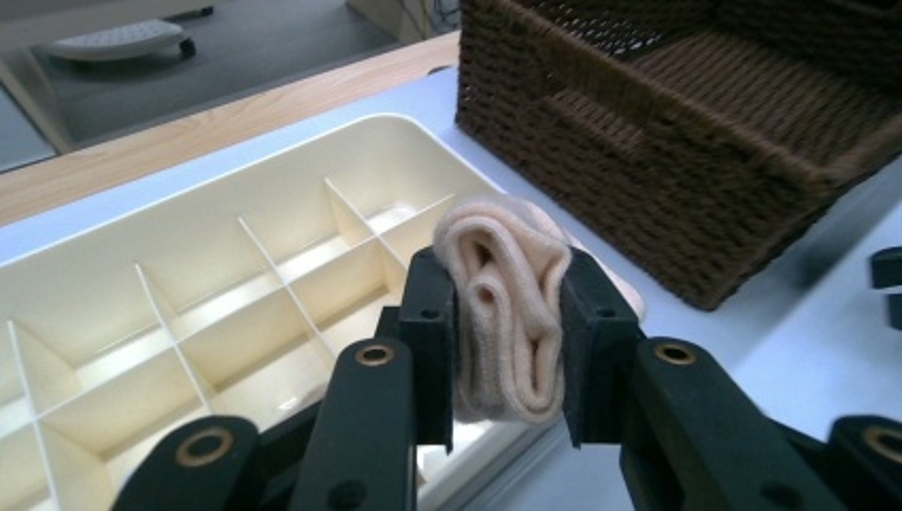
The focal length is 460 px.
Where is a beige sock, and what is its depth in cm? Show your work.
Location: (503, 243)
Edge pixels: (506, 196), (506, 418)
Span in the image = 418 - 196 = 222 px
Physical span: about 4.4 cm
Depth = focal length * physical span / span in the image = 460 * 4.4 / 222 = 9.1 cm
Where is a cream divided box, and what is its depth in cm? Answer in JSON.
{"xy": [218, 271], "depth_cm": 27.7}
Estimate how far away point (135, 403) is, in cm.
21.9
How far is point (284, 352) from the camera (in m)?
0.262
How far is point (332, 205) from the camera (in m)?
0.299
